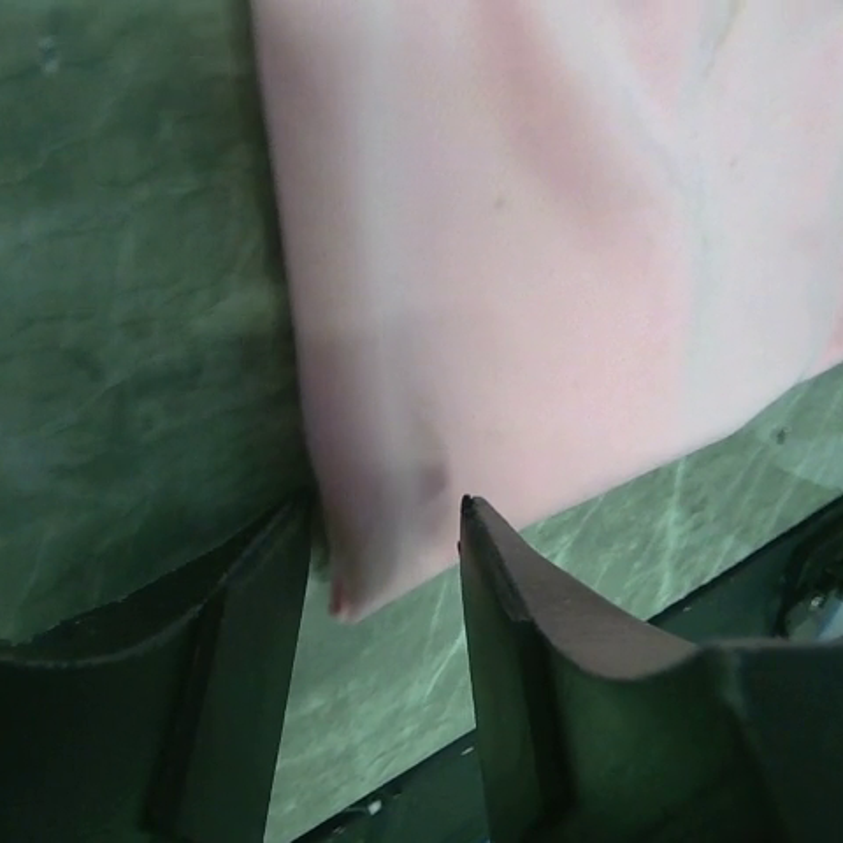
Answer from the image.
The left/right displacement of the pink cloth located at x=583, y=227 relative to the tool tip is 4.6 centimetres right.
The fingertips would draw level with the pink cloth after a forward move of 5.7 centimetres.
